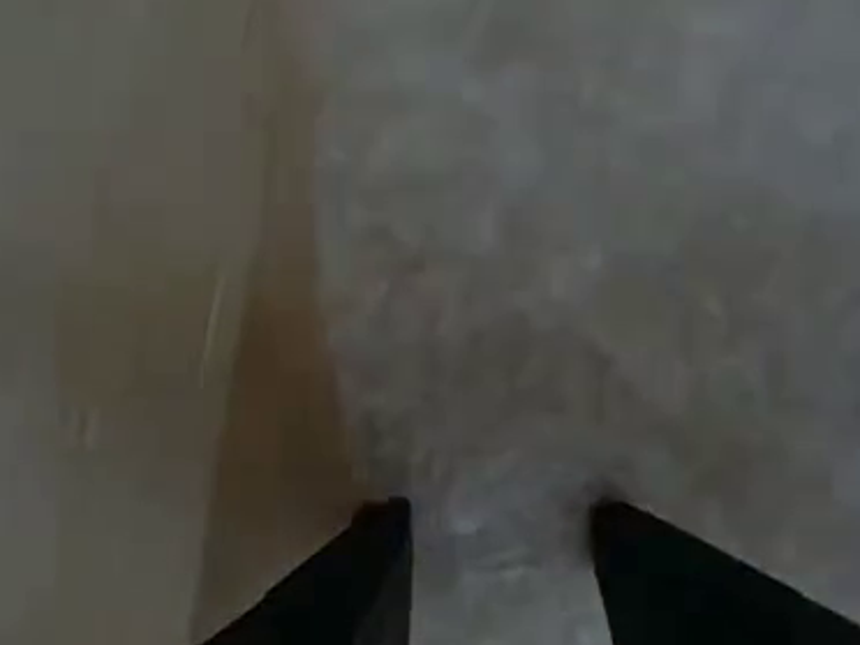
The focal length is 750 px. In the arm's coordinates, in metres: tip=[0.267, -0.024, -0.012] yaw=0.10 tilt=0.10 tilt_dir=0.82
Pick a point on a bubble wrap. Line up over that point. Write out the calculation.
Bubble wrap: at (484, 479)
Where the gripper would land: (500, 535)
Gap right in the picture ~ -0.003 m
Gap up in the picture ~ 0.010 m
Picture right, in the arm's axes = (cos(yaw), sin(yaw)) = (cos(0.10), sin(0.10)) = (0.995, 0.100)
Picture up, in the arm's axes = (-sin(yaw), cos(yaw)) = (-0.100, 0.995)
Move = gap right * picture right + gap up * picture up = -0.003 * (0.995, 0.100) + 0.010 * (-0.100, 0.995) = (-0.004, 0.010) m
Goal = tip + move = (0.267, -0.024) + (-0.004, 0.010) = (0.263, -0.014) m
Length of the move = sqrt((-0.004)**2 + 0.010**2) = 0.011 m
Lined up to begin with (within 0.02 m)? 0.011 < 0.02, so yes
